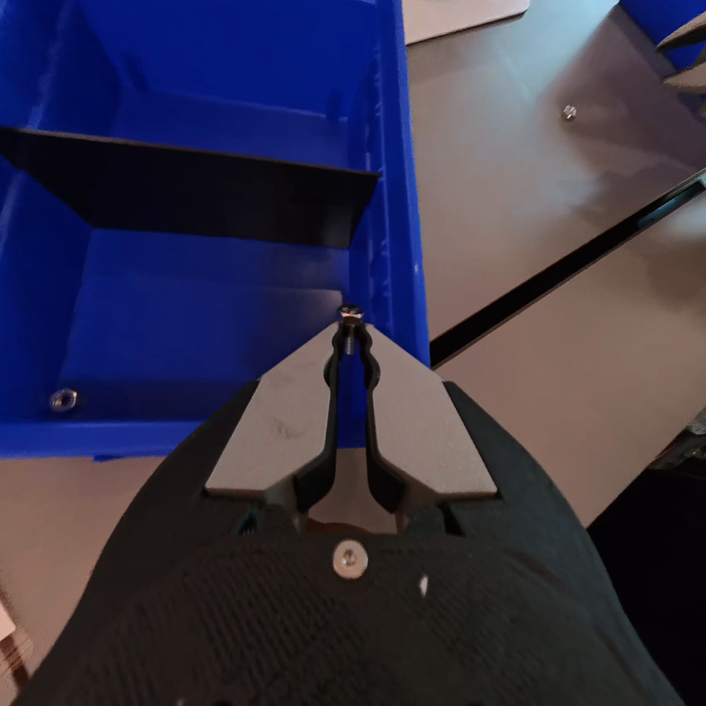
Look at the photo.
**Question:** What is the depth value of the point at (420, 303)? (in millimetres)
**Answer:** 135 mm

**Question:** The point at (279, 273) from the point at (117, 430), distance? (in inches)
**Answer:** 5.6 in

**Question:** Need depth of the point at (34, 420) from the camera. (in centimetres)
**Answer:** 17.1 cm

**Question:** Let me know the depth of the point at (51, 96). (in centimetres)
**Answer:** 17.9 cm

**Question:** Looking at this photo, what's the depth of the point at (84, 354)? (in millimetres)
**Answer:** 190 mm

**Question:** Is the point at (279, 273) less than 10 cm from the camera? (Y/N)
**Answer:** N

